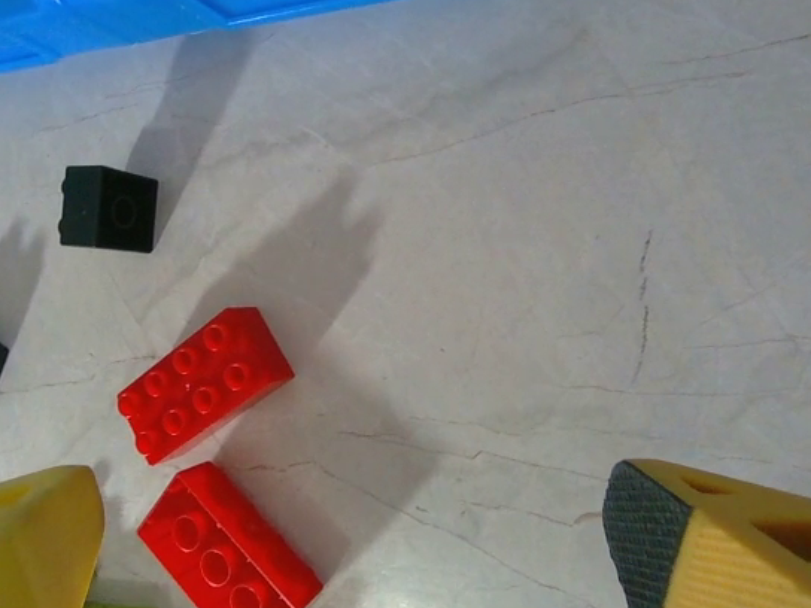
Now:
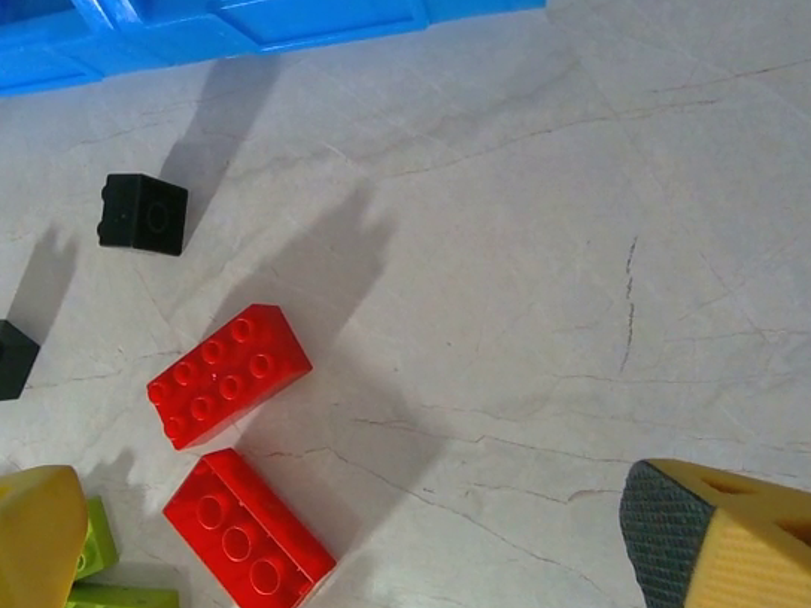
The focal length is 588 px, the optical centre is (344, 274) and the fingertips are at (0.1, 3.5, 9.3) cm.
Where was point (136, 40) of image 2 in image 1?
[88, 16]
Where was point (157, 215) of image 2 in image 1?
[123, 209]
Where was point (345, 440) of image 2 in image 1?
[331, 453]
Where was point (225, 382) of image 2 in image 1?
[199, 394]
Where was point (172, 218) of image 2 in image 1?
[140, 212]
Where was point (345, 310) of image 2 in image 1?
[328, 313]
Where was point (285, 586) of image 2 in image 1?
out of view
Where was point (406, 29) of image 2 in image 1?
out of view
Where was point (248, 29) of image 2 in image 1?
[211, 0]
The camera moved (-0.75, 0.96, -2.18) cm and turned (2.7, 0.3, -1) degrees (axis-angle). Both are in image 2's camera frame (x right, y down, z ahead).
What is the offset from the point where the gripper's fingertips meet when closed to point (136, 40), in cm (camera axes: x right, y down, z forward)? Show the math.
Same point in image 1: (88, 16)
Lens distortion: small
Corrected for the turn = (88, 16) rotated by (-2.7, -0.3, 1) degrees = (94, 44)
Shift in x = 94 − 136 = -42 px
Pixels from centre = 94 − 344 = -250 px
Depth = (focal length × move right − pixels from centre × move ahead) / shift = (588 × (-0.75) − (-250) × (-2.18)) / (-42) = (-441 − 545) / (-42) = -986 / (-42) = 23.5 cm
Right of the camera = (x − centre x) × depth / focal length = (136 − 344) × 23.5 / 588 = -8.3 cm
Down from the camera = (y − centre y) × depth / focal length = (40 − 274) × 23.5 / 588 = -9.4 cm
From the fingertips = (right, down, depth) − fingertips = (-8.3, -9.4, 23.5) − (0.1, 3.5, 9.3) = (-8.4, -12.9, 14.2) cm
Would the fingertips close on that exact spot? no
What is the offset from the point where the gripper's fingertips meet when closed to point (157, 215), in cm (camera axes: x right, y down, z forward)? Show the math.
Same point in image 1: (123, 209)
Lens distortion: small
Corrected for the turn = (123, 209) rotated by (-2.7, -0.3, 1) degrees = (121, 233)
Shift in x = 121 − 157 = -36 px
Pixels from centre = 121 − 344 = -223 px
Depth = (focal length × move right − pixels from centre × move ahead) / shift = (588 × (-0.75) − (-223) × (-2.18)) / (-36) = (-441 − 486.14) / (-36) = -927.14 / (-36) = 25.8 cm
Right of the camera = (x − centre x) × depth / focal length = (157 − 344) × 25.8 / 588 = -8.2 cm
Down from the camera = (y − centre y) × depth / focal length = (215 − 274) × 25.8 / 588 = -2.6 cm
From the fingertips = (right, down, depth) − fingertips = (-8.2, -2.6, 25.8) − (0.1, 3.5, 9.3) = (-8.3, -6.1, 16.5) cm
Would the fingertips close on that exact spot? no
